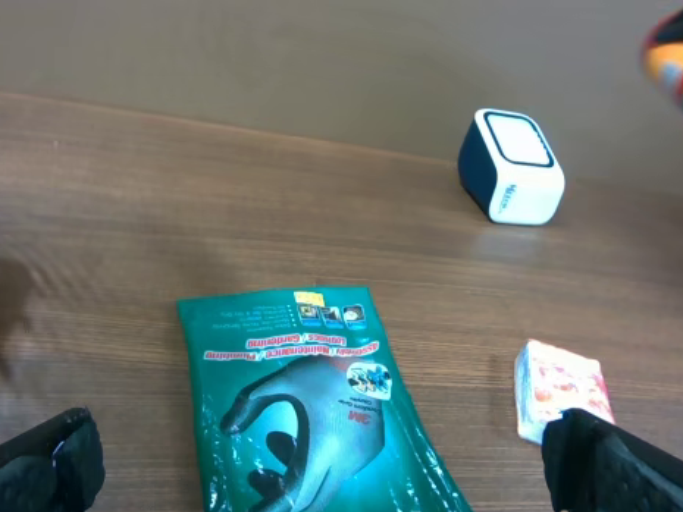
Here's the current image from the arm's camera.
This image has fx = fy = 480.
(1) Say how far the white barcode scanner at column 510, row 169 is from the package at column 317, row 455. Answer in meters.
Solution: 0.382
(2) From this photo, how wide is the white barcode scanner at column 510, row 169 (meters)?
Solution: 0.120
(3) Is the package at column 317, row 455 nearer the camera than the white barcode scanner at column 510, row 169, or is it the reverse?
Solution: package
